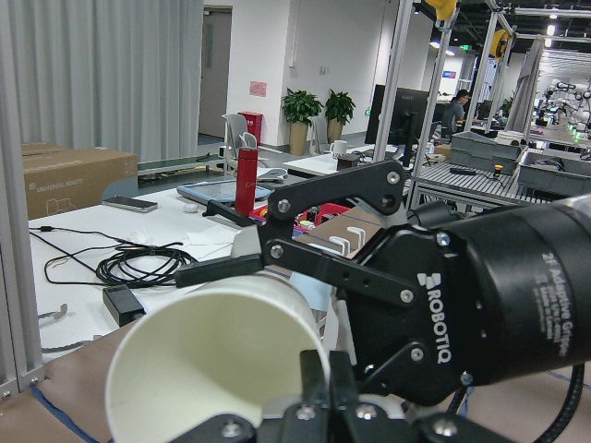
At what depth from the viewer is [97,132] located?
381.7 cm

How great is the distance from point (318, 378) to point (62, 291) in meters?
0.88

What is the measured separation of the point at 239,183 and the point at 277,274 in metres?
1.20

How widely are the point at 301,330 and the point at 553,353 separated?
0.351 ft

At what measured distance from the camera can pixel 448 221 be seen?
197mm

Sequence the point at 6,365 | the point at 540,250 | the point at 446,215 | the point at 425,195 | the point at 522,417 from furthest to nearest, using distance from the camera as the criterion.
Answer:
the point at 425,195, the point at 522,417, the point at 6,365, the point at 446,215, the point at 540,250

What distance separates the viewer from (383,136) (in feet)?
4.52

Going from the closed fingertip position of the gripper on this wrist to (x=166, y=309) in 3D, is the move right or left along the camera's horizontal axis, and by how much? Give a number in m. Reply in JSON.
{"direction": "left", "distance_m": 0.065}

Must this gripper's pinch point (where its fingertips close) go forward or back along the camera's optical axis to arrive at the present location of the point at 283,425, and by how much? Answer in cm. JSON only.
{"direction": "back", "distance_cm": 5.1}

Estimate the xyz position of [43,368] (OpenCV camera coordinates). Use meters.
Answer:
(-0.305, 0.175, 0.513)

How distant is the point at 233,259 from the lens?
0.18 m

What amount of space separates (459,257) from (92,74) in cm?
411.5

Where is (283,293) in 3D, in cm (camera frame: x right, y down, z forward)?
(-0.5, 2.8, 16.9)

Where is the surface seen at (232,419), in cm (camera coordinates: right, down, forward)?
(-1.6, 4.9, 10.8)

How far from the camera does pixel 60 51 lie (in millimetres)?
3368

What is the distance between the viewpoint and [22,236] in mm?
452

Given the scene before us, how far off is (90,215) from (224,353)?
1214 millimetres

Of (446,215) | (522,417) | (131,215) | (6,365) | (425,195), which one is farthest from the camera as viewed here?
(425,195)

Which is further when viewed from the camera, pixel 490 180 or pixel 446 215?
pixel 490 180

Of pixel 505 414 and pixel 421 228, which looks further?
pixel 505 414

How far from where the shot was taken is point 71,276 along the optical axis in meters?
0.92

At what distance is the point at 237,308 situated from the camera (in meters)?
0.21

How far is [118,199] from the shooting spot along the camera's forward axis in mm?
1412

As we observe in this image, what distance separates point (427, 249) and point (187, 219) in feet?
3.97

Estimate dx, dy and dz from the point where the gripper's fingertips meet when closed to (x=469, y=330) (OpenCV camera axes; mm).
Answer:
(60, -12, 20)

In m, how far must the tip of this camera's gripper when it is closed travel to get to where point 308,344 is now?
0.04

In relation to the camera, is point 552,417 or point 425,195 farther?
point 425,195
